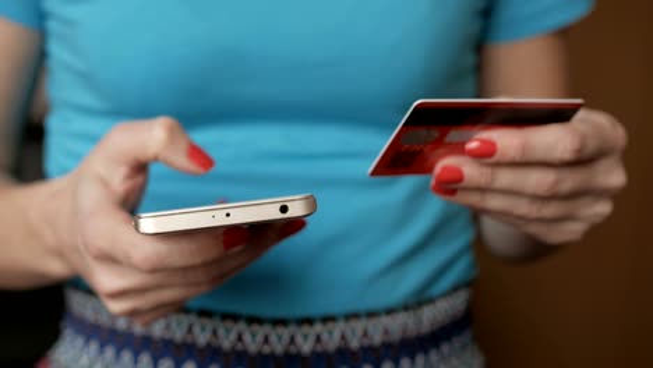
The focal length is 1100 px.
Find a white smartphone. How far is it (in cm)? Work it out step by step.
Position in the image: (226, 215)
Opposite edges: (134, 225), (316, 204)
Span in the image = √((316 - 134)² + (225 - 204)²) = 183 px
Actual span ≈ 6.6 cm
Depth = focal length × actual span / span in the image = 1100 × 6.6 / 183 = 39.7 cm
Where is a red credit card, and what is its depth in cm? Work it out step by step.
Position in the image: (461, 127)
Opposite edges: (374, 161), (581, 99)
Span in the image = √((581 - 374)² + (161 - 99)²) = 216 px
Actual span ≈ 8.8 cm
Depth = focal length × actual span / span in the image = 1100 × 8.8 / 216 = 44.8 cm
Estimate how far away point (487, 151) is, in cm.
44.9
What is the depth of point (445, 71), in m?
0.534
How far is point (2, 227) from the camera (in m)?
0.524
